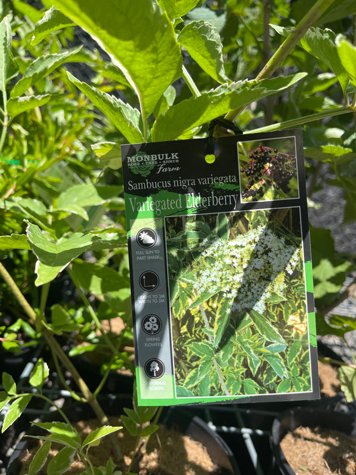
the plant tag at (220,270) longest visible dimension:
14 cm
the plant tag at (220,270) width estimate:
10 cm
camera depth of the shaded leaf at (216,105):
23 cm
distance from camera to the plant tag at (220,270):
28 cm
